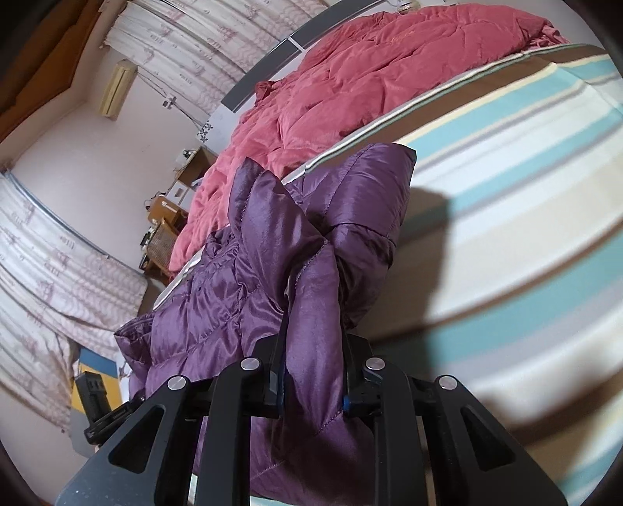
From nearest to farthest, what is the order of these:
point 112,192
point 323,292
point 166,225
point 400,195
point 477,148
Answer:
point 323,292, point 400,195, point 477,148, point 166,225, point 112,192

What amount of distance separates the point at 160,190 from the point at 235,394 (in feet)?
9.654

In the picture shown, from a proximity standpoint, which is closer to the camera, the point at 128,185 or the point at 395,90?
the point at 395,90

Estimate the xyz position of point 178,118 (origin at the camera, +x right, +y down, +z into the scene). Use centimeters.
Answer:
(-151.2, -160.8, 206.7)

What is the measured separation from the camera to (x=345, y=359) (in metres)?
0.083

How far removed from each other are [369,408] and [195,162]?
298.0 cm

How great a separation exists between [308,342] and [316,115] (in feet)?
1.897

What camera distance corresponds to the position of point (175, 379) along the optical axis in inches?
2.50

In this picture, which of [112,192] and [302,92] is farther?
[112,192]

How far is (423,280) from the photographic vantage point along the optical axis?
158 millimetres

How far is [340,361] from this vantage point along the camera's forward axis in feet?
0.264

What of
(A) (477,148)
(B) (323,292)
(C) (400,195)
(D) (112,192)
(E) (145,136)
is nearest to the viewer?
(B) (323,292)

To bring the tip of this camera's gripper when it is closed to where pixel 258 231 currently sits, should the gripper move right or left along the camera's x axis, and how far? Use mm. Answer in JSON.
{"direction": "left", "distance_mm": 29}

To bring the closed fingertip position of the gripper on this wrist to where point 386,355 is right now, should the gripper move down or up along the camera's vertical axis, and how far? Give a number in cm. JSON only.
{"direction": "down", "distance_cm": 2.9}

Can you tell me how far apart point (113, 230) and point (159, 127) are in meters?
1.374

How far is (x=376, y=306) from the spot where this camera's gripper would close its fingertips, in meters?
0.066

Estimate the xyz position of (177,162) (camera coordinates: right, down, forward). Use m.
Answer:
(-1.692, -1.232, 2.512)

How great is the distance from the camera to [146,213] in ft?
6.838

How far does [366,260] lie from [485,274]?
8.4 centimetres

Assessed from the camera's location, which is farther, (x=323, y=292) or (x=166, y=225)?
(x=166, y=225)

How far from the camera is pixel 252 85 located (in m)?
1.764

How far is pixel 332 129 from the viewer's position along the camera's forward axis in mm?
453

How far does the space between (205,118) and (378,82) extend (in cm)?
239.2

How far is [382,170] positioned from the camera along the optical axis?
150 mm

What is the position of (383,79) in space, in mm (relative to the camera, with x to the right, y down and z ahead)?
(172, -432, 434)

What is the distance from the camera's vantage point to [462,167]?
6.85 inches

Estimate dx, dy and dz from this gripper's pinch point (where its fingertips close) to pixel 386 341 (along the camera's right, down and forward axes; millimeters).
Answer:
(51, 20, 25)
